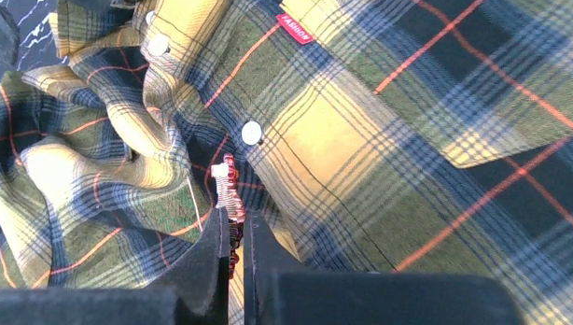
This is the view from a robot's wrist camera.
**Question:** Estimate how far from the lens the brooch at 227,186 is. In inches, please. Return JSON.
**Answer:** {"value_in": 5.9}

**Question:** Estimate how far from the lens the point at 496,7 is. In inches, please. Return JSON.
**Answer:** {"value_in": 7.2}

**Question:** Estimate how far from the lens the point at 223,178 is. In inches, please. Return JSON.
**Answer:** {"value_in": 5.9}

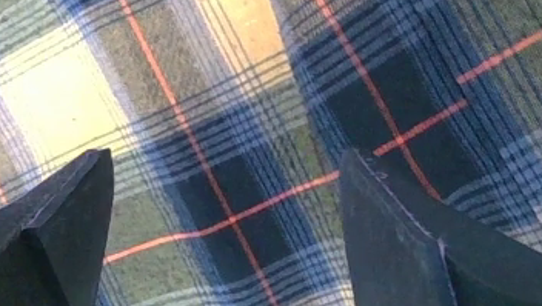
**Question:** Estimate how far from the lens the point at 91,125 is. In inches, please. Return JSON.
**Answer:** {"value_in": 10.4}

**Question:** Estimate how far from the lens the point at 293,154 is. In inches, please. Return JSON.
**Answer:** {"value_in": 9.7}

**Question:** Estimate how far from the lens the point at 533,236 is. In inches, please. Return JSON.
**Answer:** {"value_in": 7.5}

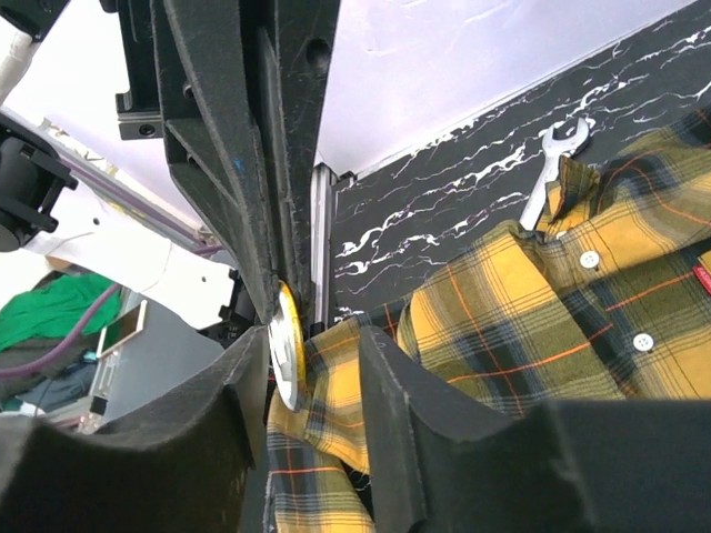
**Question:** Estimate how far from the lens the point at 61,233 is. In inches, please. Return JSON.
**Answer:** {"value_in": 15.6}

**Question:** Estimate how far from the lens the garment at 337,383 is. In inches, please. Return JSON.
**Answer:** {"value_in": 21.8}

**Question:** Estimate how far from the lens the point at 486,452 is. In inches, please. Return JSON.
**Answer:** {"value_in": 1.8}

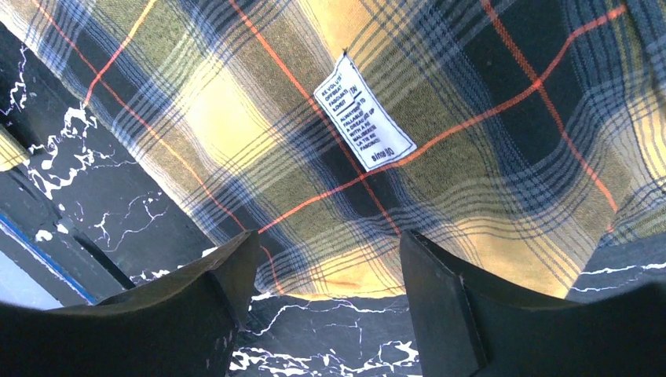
**Question:** Estimate how far from the lens the point at 451,305 is. In inches, please. Return JSON.
**Answer:** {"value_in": 3.4}

**Question:** Estimate how far from the lens the white label at 364,122 is. In inches, please. Return JSON.
**Answer:** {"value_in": 5.8}

**Question:** Estimate how far from the lens the point at 455,243 is. In inches, please. Return JSON.
**Answer:** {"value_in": 6.3}

